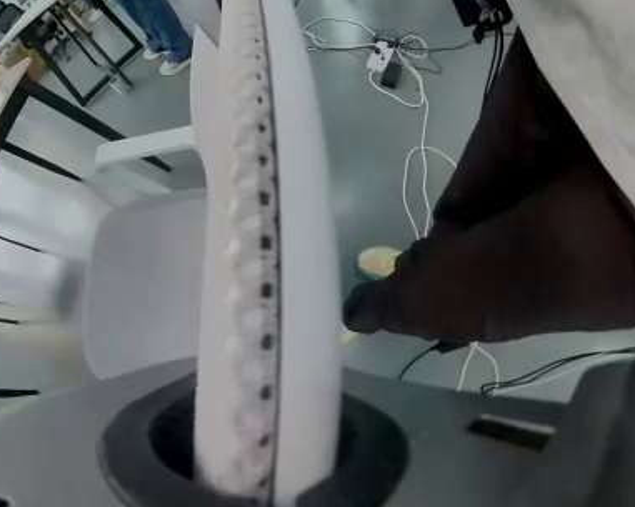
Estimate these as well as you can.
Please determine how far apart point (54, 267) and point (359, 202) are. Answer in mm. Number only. 1565
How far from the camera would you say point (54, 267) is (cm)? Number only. 87.3
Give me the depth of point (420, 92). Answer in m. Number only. 1.079
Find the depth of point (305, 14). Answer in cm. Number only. 123.0
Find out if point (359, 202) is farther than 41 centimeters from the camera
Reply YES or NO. YES.
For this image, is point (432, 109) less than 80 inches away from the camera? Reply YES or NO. YES.
